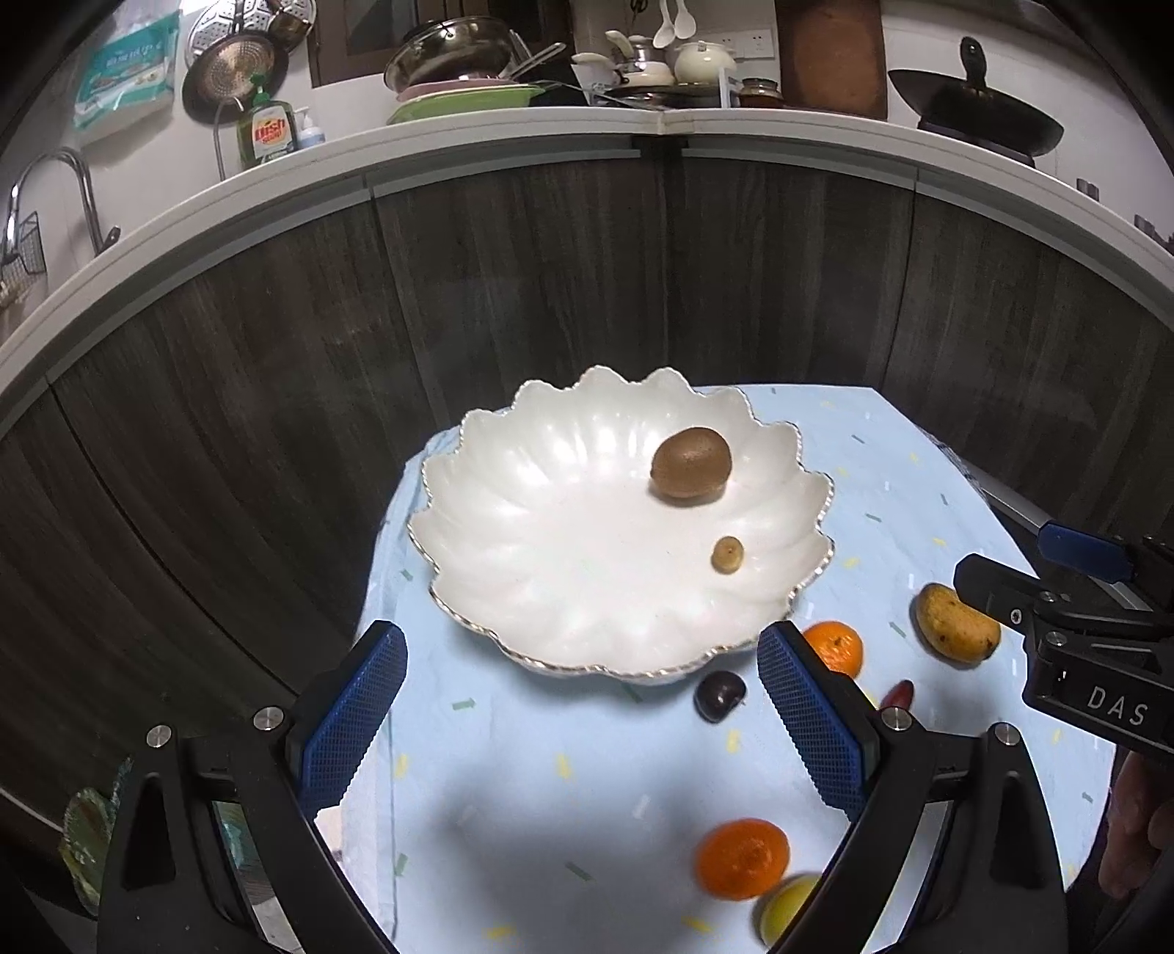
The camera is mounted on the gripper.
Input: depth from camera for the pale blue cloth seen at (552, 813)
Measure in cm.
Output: Approx. 19.8cm.
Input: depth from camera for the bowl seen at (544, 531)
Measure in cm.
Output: Approx. 34.6cm.
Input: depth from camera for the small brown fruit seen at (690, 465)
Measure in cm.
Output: Approx. 31.9cm.
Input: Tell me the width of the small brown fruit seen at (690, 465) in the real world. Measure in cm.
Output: Approx. 6.2cm.
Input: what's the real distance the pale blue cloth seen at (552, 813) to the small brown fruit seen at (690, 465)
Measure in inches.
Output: Approx. 9.7in.
